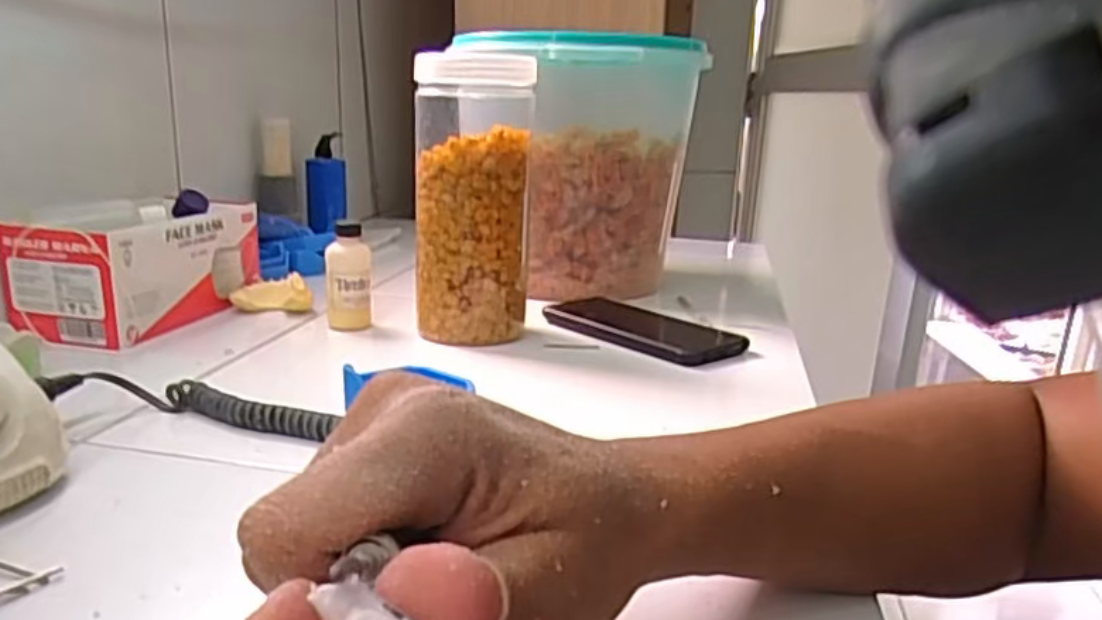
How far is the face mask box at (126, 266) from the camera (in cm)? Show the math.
Endpoints: (1, 287), (260, 264)
Real size: about 21.7 cm
Size in the image = sqrt((260 - 1)^2 + (287 - 264)^2) = 260 px
Focal length: about 850 px
Distance from the camera = focal length * real size / size in the image = 850 * 21.7 / 260 = 70.9 cm
